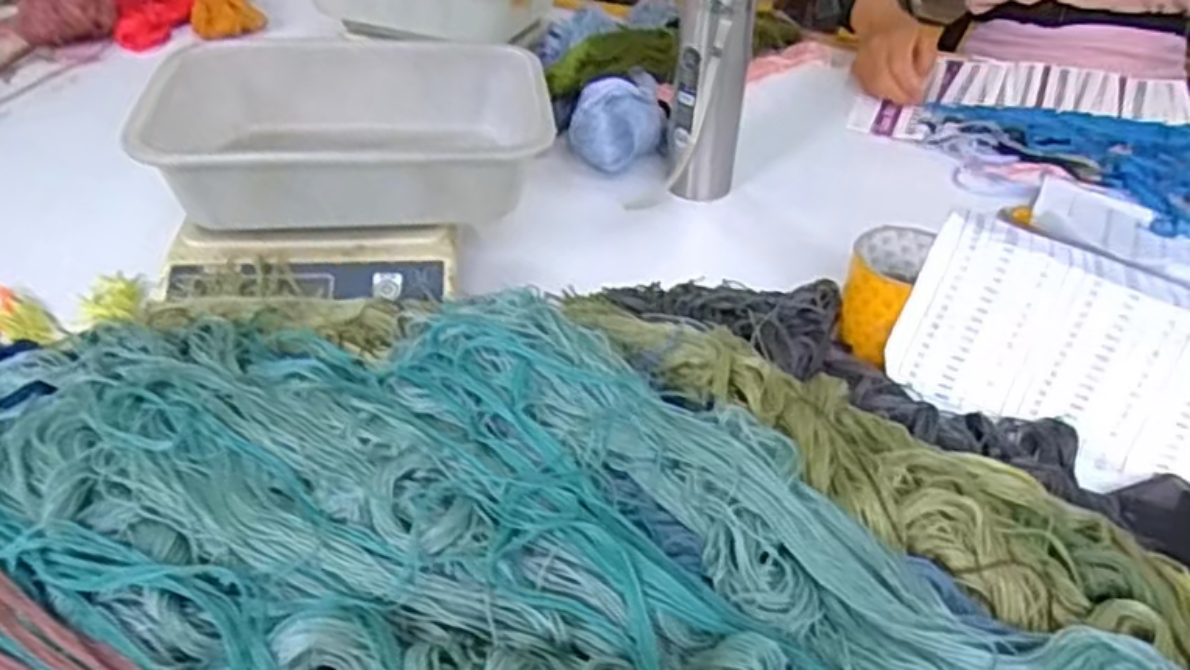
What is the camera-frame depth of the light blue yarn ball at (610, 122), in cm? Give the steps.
Edge pixels: (614, 75), (614, 173)
Actual size across the line of sight ≈ 9.6 cm
Size in pixels = 173 − 75 = 98 px
Focal length ≈ 940 px
Depth = focal length × actual size ÷ size in pixels = 940 × 9.6 ÷ 98 = 92.1 cm
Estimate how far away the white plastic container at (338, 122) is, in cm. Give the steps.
Edge pixels: (122, 138), (555, 127)
Actual size across the line of sight ≈ 32.1 cm
Size in pixels = √((555 − 122)² + (138 − 127)²) = 433 px
Depth = focal length × actual size ÷ size in pixels = 940 × 32.1 ÷ 433 = 69.7 cm
